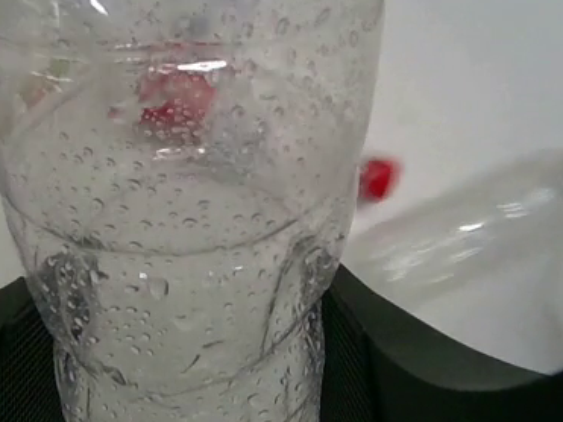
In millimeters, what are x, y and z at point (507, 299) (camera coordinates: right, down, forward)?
(171, 67, 473)

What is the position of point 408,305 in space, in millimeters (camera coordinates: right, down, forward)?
(95, 71, 465)

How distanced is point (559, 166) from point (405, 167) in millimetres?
121

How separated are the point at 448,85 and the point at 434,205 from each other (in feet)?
0.32

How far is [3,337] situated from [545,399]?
0.07 meters

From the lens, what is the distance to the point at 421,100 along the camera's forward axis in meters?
0.48

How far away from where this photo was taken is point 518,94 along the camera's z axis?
1.600ft

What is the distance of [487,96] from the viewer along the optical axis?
0.48m

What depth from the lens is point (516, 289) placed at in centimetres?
47.4

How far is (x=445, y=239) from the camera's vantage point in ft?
1.55

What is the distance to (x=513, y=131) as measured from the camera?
485mm

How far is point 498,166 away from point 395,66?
0.11 m

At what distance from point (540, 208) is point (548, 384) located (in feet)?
1.55

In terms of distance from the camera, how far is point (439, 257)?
1.543ft

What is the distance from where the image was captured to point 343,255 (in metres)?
0.47

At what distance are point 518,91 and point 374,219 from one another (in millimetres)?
156

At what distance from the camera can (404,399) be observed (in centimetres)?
6.5

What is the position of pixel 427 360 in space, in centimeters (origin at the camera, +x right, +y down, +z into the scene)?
(1.8, 1.9, 7.7)
